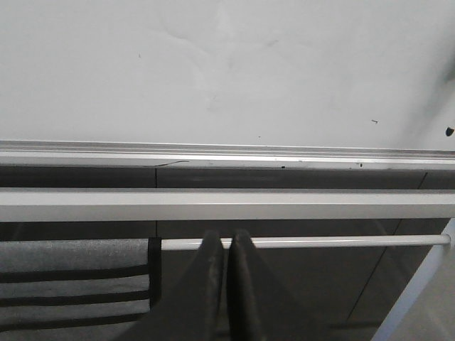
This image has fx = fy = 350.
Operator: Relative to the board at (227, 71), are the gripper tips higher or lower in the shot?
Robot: In the shot, the gripper tips appear lower than the board at (227, 71).
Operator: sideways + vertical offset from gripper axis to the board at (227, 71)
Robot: Move the gripper 0.2 centimetres right and 4.4 centimetres up.
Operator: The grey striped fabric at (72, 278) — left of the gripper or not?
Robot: Yes.
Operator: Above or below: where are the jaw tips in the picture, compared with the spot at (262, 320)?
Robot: In the picture, the jaw tips are above the spot at (262, 320).
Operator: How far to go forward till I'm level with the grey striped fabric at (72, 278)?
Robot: 16.6 centimetres from the fingertips.
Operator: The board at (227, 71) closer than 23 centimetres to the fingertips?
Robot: Yes.
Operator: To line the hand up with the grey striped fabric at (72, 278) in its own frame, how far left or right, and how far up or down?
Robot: It's 13.8 centimetres left and 14.4 centimetres down.
